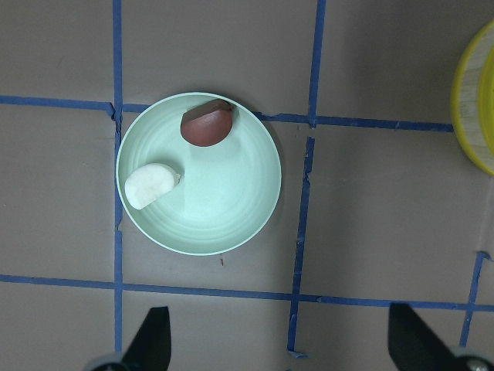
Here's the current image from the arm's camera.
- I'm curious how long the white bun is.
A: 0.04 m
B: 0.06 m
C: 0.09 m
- B
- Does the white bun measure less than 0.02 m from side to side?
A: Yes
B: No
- B
